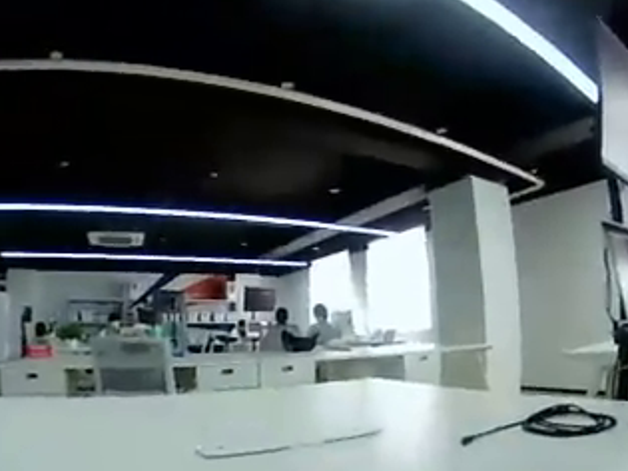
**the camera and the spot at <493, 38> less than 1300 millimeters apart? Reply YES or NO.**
NO

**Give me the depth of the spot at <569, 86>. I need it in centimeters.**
~304.6 centimeters

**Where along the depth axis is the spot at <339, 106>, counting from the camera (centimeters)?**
~331.4 centimeters

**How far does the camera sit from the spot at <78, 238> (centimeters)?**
~557.4 centimeters

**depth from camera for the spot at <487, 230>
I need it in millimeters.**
~4542 millimeters

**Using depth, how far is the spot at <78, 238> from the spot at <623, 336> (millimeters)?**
~6387 millimeters

